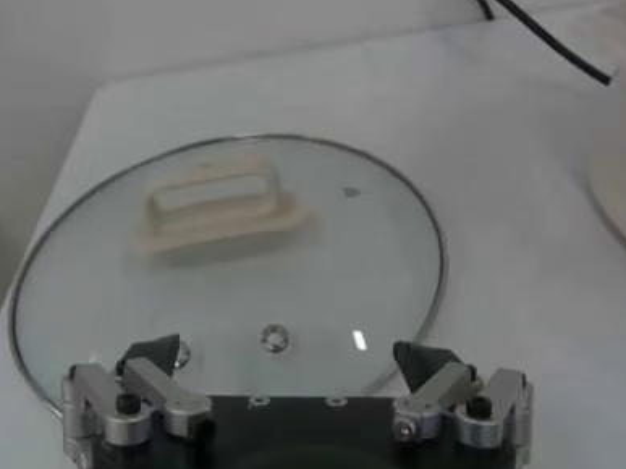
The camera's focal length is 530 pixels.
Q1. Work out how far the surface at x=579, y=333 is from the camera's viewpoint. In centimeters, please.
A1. Approximately 29.4 cm

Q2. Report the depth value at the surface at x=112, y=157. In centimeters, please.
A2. Approximately 45.5 cm

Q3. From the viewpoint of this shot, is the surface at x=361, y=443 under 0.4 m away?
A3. Yes

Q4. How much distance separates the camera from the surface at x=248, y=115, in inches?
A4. Approximately 19.5 in

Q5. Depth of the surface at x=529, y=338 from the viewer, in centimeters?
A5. Approximately 29.3 cm

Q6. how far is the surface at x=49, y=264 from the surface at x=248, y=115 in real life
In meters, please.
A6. Approximately 0.231 m

